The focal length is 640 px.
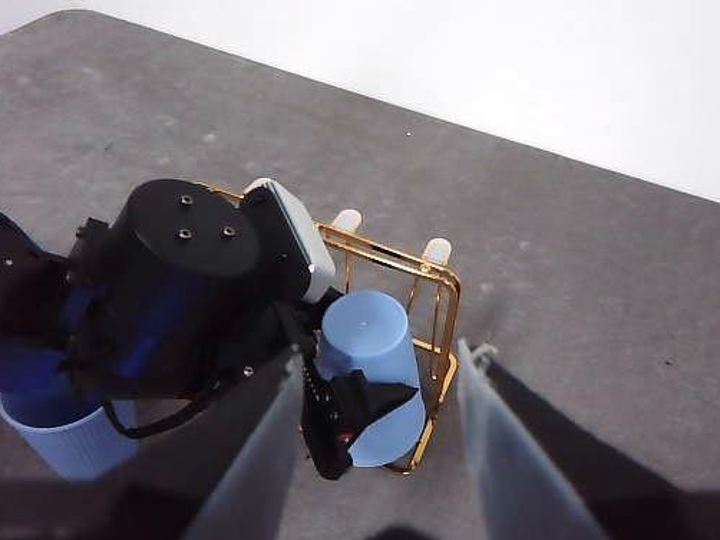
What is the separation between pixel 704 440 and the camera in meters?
0.549

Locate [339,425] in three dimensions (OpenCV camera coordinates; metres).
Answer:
(-0.009, 0.069, 0.290)

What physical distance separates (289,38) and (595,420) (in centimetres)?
64.1

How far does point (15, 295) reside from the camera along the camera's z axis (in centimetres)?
29.8

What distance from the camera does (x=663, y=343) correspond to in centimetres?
61.8

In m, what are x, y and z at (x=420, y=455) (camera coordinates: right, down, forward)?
(0.049, 0.149, 0.527)

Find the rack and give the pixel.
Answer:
(441, 285)

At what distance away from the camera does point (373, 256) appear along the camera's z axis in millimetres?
447

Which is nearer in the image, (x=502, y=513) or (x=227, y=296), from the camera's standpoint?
(x=502, y=513)

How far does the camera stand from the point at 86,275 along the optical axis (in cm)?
29.1

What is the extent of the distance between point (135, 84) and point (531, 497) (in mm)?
901

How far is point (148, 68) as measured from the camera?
2.984ft

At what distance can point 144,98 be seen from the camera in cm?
85.8

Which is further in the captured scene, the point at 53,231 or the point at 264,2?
the point at 264,2

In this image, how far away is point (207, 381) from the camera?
1.048 ft

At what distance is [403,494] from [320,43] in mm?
618

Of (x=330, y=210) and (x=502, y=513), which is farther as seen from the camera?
(x=330, y=210)

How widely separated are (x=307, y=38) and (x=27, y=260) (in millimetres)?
662
